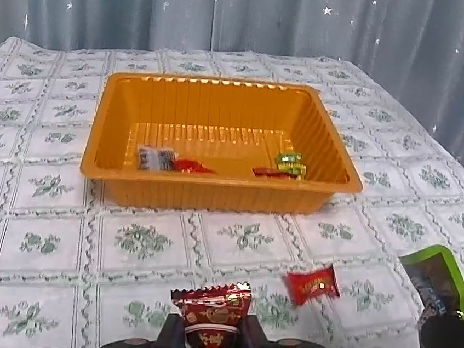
[request] Name the side of the small red packet seen at 311,285 where the dark red snack packet seen at 212,343 isn't, left or right. Answer in JSON.
[reply] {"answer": "right"}
[request] Which way would a fan aimed from the dark red snack packet seen at 212,343 at the small red packet seen at 311,285 push the air, right or left as seen by the camera? Answer in JSON.
[reply] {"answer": "right"}
[request] If a portrait-mode effect kept the foreground crisp and blurred the background, which of the small red packet seen at 311,285 or the dark red snack packet seen at 212,343 would end up sharper? Answer in JSON.
[reply] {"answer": "the dark red snack packet"}
